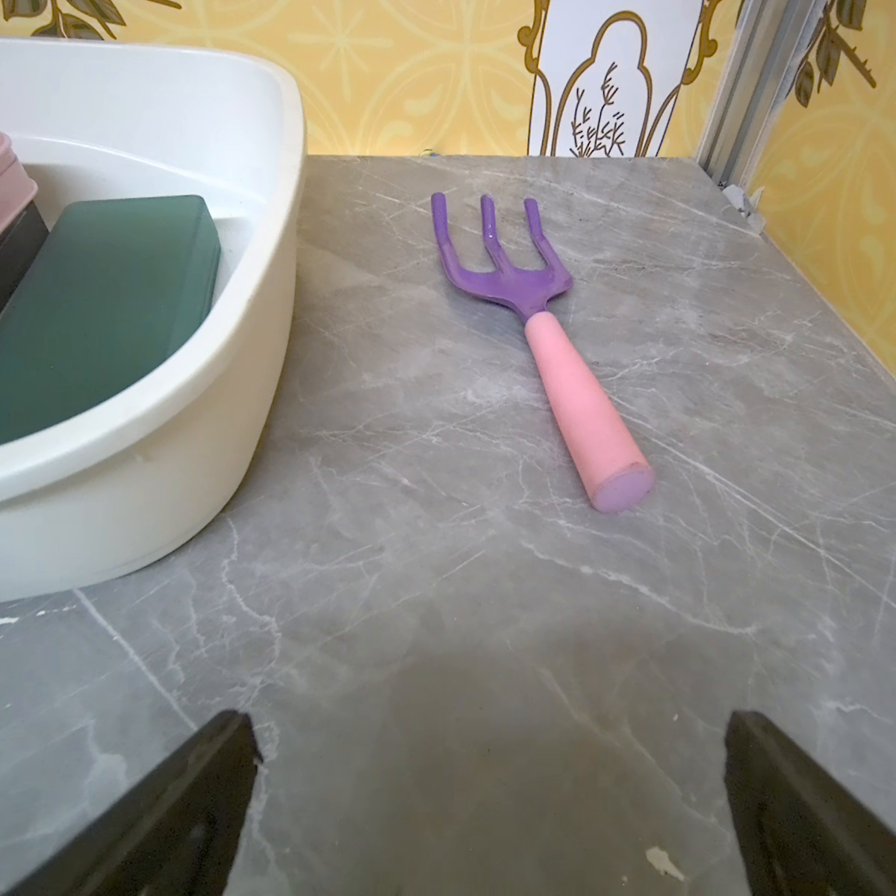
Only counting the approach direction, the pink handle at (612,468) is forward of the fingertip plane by 106 mm.
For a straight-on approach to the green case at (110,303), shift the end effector 160 mm to the left and 44 mm up.
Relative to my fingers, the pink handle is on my right.
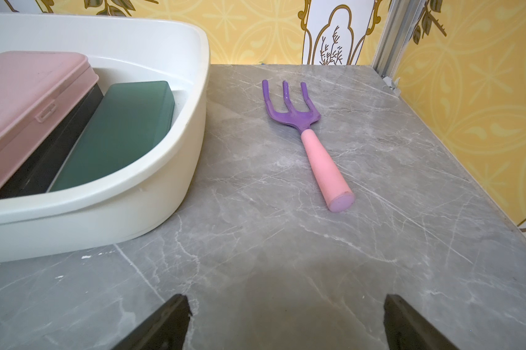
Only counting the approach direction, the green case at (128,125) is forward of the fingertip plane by 156 mm.
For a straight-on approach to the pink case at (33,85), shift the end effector 235 mm to the left and 79 mm up.
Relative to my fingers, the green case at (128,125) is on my left.
